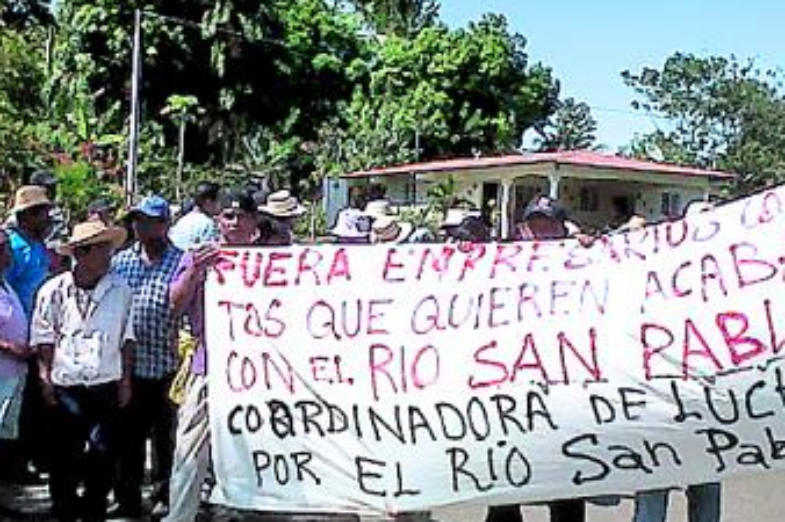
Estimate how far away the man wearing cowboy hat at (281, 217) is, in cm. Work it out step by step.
Edges: (281, 189), (281, 246)
True size ≈ 32.4 cm
Apparent size = 246 - 189 = 57 px
Focal length ≈ 1480 px
Distance from the camera = focal length × true size / apparent size = 1480 × 32.4 / 57 = 841.3 cm
